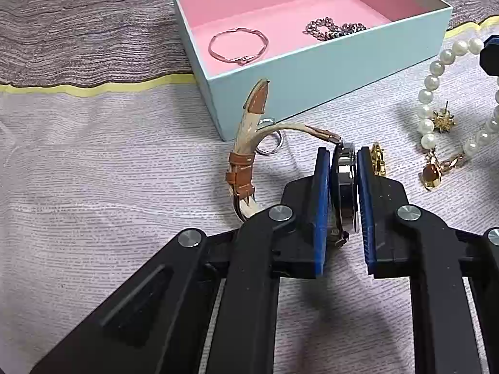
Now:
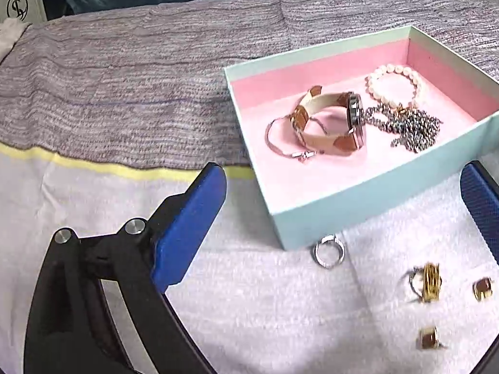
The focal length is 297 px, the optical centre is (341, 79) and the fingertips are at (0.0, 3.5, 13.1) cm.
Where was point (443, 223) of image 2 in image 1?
[381, 116]
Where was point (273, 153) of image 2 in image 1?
[214, 59]
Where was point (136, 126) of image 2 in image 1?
[86, 52]
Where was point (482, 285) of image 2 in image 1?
[429, 173]
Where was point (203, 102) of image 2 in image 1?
[150, 27]
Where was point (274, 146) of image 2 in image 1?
[216, 54]
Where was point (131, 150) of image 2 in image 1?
[80, 71]
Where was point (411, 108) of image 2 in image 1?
[348, 22]
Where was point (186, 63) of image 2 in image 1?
out of view
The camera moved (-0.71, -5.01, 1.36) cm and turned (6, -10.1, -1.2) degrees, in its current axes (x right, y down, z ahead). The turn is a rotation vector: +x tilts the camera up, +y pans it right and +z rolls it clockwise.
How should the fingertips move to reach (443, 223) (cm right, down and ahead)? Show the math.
In image 1: (381, 116)
Lens distortion: too large to triangulate
Depth by eye ≈ 17.0 cm
Right of the camera ≈ 6.7 cm
Down from the camera ≈ 9.5 cm
Offset = (right, down, depth) − fingertips = (6.7, 9.5, 17.0) − (0.0, 3.5, 13.1) = (6.7, 6.0, 3.9) cm
Between the fingers? no
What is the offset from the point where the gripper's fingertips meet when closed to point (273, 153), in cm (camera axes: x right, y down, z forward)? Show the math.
In image 1: (214, 59)
Lens distortion: small
Without the rotation = (214, 59) rotated by (-6, 10.1, 1.2) degrees = (272, 88)
Disparity in y = 88 − 153 = -65 px
Pixels from centre = 88 − 79 = 9 px
Depth = (focal length × move down − pixels from centre × move ahead) / disparity = (297 × (-5.01) − 9 × 1.36) / (-65) = (-1487.97 − 12.24) / (-65) = -1500.21 / (-65) = 23.1 cm
Right of the camera ≈ -5.5 cm
Down from the camera ≈ 6.0 cm
Offset = (right, down, depth) − fingertips = (-5.5, 6.0, 23.1) − (0.0, 3.5, 13.1) = (-5.5, 2.5, 10.0) cm
Between the fingers? no
